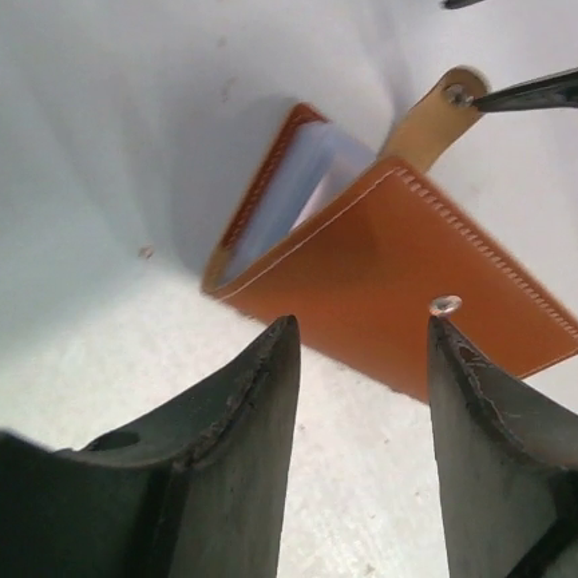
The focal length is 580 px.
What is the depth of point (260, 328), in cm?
20.2
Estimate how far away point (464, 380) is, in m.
0.098
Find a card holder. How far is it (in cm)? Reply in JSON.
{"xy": [387, 257], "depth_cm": 16.5}
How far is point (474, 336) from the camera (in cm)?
18.9
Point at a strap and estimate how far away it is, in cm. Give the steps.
Position in the image: (442, 115)
Edges: (416, 103), (454, 140)
Apparent span = sqrt((454 - 416)^2 + (140 - 103)^2) = 53 px
Actual span: about 1.9 cm
Distance from the camera = focal length * actual span / apparent span = 580 * 1.9 / 53 = 20.8 cm
